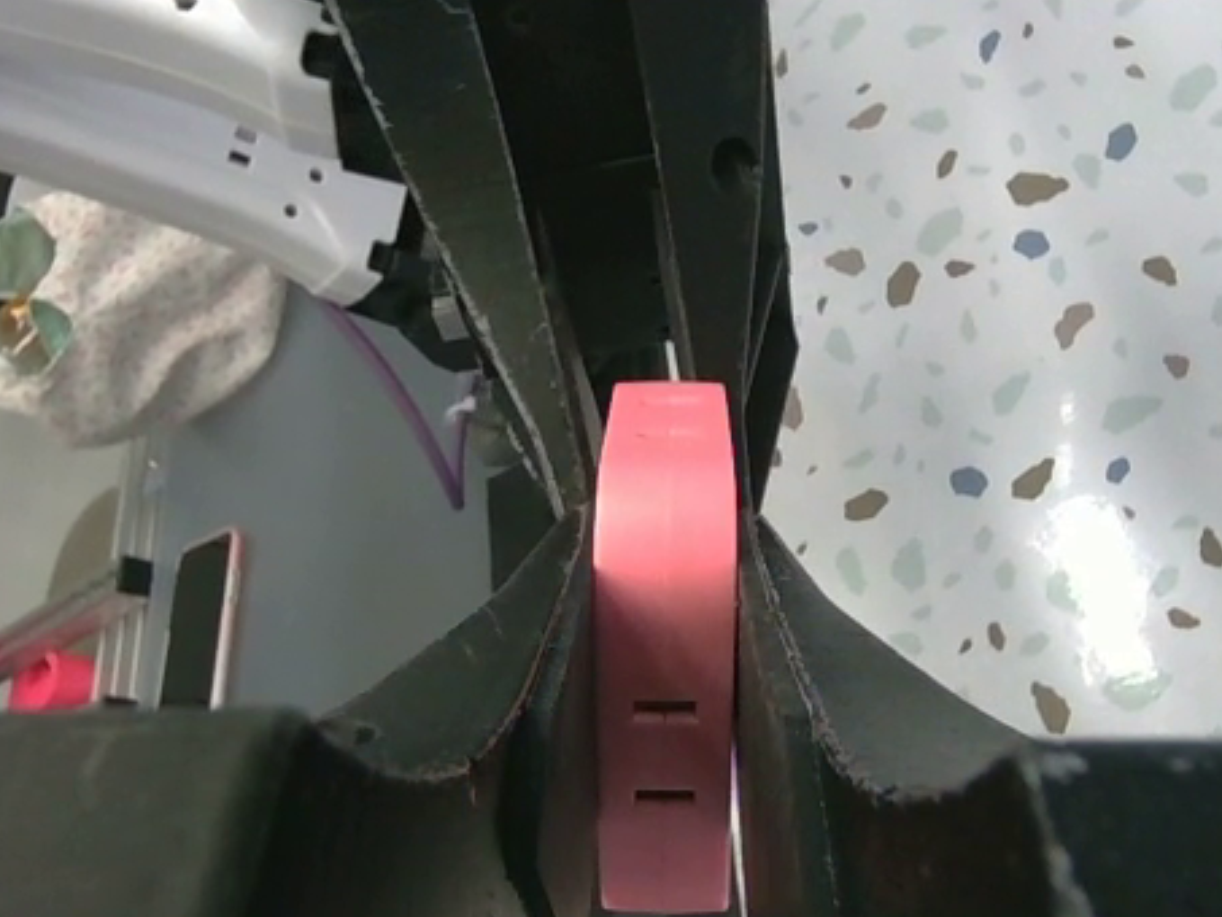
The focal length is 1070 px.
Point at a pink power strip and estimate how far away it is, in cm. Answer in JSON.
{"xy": [664, 486], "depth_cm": 12.4}
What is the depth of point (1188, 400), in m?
0.370
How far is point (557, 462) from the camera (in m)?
0.177
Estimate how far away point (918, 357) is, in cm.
44.5
